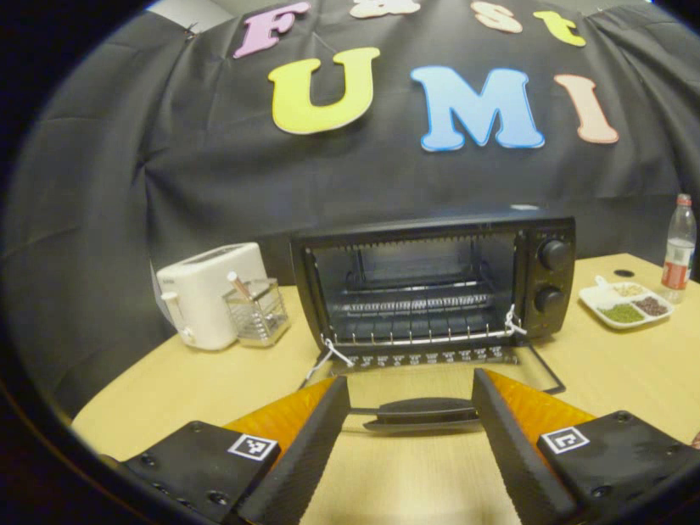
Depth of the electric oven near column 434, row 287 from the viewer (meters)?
0.492 m

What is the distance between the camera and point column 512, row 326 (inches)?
11.7 in

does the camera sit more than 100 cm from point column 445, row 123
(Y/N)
N

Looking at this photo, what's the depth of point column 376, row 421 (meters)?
0.239 m

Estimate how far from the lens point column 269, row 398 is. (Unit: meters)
0.320 m

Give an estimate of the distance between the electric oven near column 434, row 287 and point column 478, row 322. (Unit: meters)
0.145 m

